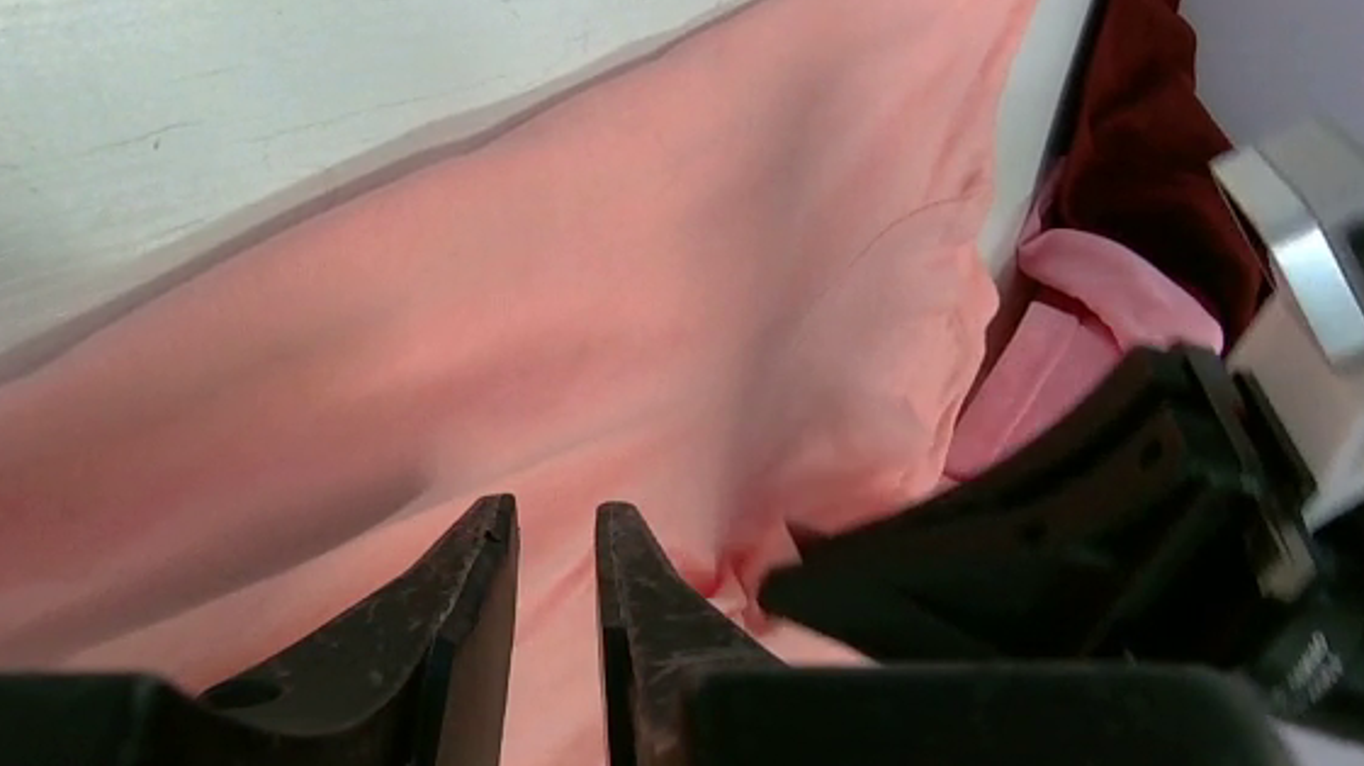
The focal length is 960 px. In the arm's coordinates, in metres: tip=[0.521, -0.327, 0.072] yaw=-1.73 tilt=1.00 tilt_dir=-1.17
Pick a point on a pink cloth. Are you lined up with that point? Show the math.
Pink cloth: pixel (696, 295)
Going straight down, the gripper lands at: (378, 449)
Gap right in the picture ~ 0.099 m
Gap up in the picture ~ 0.005 m
Picture right, in the arm's axes = (cos(yaw), sin(yaw)) = (cos(-1.73), sin(-1.73)) = (-0.159, -0.987)
Picture up, in the arm's axes = (-sin(yaw), cos(yaw)) = (0.987, -0.159)
Move = gap right * picture right + gap up * picture up = 0.099 * (-0.159, -0.987) + 0.005 * (0.987, -0.159) = (-0.011, -0.099) m
Target = tip + move = (0.521, -0.327) + (-0.011, -0.099) = (0.510, -0.426) m
Length of the move = sqrt((-0.011)**2 + (-0.099)**2) = 0.100 m
Lined up (within 0.02 m)? 0.100 >= 0.02, so no
